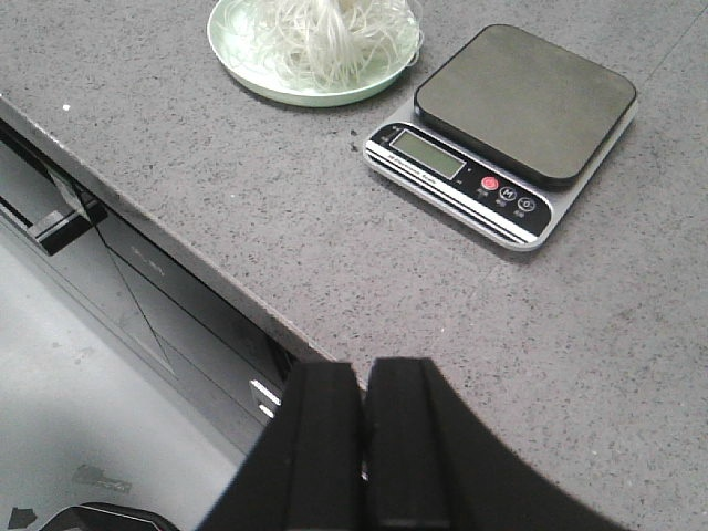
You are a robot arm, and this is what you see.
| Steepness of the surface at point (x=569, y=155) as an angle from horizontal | 1° |
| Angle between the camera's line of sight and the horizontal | 56° |
